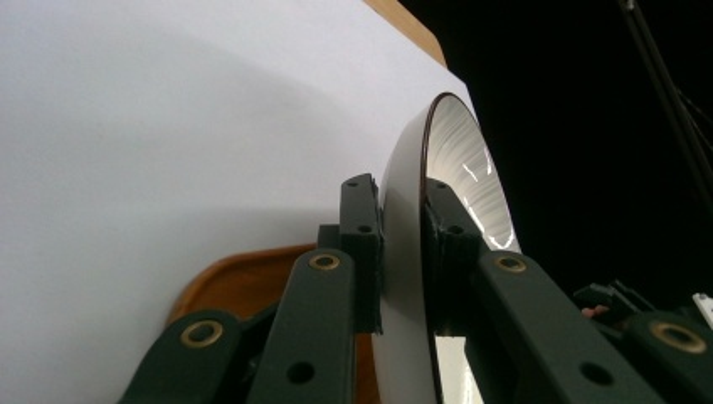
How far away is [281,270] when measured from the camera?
0.544ft

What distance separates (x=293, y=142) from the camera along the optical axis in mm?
211

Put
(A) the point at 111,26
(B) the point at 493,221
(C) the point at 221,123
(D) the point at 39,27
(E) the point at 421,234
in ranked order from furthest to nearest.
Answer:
(B) the point at 493,221 > (C) the point at 221,123 > (A) the point at 111,26 > (D) the point at 39,27 > (E) the point at 421,234

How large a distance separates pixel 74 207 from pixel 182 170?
0.135ft

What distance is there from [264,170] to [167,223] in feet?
0.196

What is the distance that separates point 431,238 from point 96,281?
105 mm

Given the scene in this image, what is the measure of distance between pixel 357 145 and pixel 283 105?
73 millimetres

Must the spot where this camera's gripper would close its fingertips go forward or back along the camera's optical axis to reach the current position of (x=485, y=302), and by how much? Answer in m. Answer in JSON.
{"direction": "back", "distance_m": 0.042}

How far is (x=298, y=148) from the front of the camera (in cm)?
21.3

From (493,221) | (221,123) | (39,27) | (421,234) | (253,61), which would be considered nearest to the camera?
(421,234)

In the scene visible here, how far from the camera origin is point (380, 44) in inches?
14.59

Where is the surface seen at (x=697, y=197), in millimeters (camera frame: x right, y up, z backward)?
(1094, 14, -1164)

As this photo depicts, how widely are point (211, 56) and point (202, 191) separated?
0.236 ft

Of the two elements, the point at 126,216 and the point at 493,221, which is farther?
the point at 493,221

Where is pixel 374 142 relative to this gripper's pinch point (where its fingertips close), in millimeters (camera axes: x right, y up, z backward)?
(4, 50, -182)

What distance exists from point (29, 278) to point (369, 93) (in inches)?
10.31

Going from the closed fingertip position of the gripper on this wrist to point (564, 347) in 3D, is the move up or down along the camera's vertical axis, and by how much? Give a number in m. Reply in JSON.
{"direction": "down", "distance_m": 0.019}

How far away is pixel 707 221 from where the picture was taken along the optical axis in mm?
1093

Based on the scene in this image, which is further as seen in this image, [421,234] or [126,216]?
[126,216]

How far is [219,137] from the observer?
0.554ft

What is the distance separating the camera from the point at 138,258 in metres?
0.125

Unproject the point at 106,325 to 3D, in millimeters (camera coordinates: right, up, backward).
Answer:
(-77, -38, -112)

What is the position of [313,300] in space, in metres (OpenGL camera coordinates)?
(-0.007, -0.017, -0.063)

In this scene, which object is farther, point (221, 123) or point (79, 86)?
point (221, 123)

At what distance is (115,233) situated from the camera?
0.122 m

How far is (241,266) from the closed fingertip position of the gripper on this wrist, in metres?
0.070

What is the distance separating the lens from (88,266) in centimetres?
11.3
